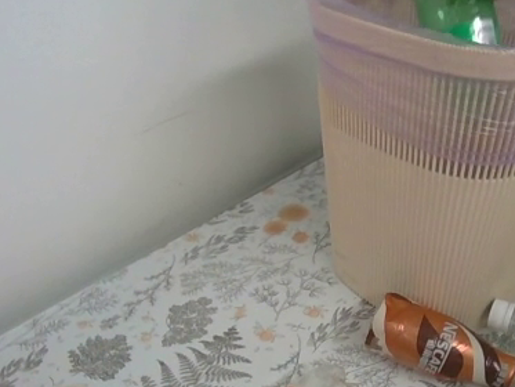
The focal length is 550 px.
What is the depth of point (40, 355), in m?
0.532
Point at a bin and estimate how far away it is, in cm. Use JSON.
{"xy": [454, 140], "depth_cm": 41.2}
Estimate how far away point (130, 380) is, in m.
0.511
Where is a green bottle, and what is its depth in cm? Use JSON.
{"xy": [460, 8], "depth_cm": 42.0}
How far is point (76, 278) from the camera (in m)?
0.654
